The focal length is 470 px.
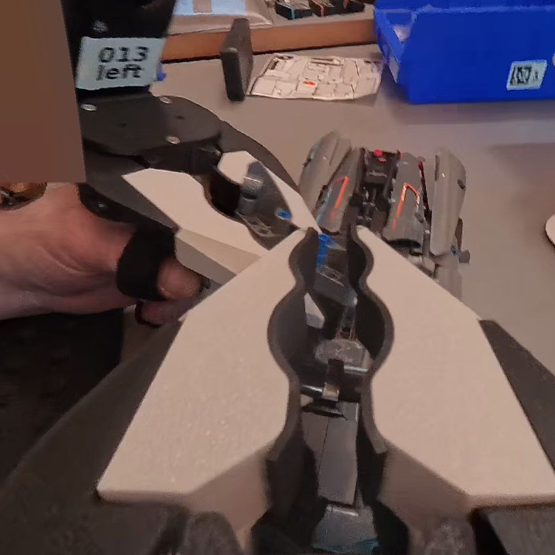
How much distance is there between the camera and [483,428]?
69mm

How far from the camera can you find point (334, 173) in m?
0.326

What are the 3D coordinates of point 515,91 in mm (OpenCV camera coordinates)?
(288, -222, 520)

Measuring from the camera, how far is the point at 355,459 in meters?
0.192

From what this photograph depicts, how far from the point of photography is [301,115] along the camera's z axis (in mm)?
539

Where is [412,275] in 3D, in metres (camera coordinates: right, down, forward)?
(0.033, -0.001, 0.105)

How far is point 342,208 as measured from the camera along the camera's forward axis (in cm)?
28.4

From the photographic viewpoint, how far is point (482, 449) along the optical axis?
6.6 centimetres

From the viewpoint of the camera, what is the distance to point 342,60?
653 millimetres

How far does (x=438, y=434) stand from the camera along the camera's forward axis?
0.069 metres

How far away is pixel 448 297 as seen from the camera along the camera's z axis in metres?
0.097

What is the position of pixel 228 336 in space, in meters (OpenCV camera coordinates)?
(-0.008, 0.011, 0.091)
